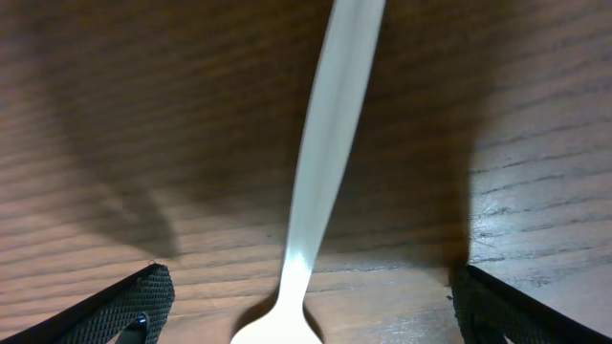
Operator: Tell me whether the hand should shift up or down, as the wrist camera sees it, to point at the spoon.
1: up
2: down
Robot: 1
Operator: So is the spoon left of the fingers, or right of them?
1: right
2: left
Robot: 1
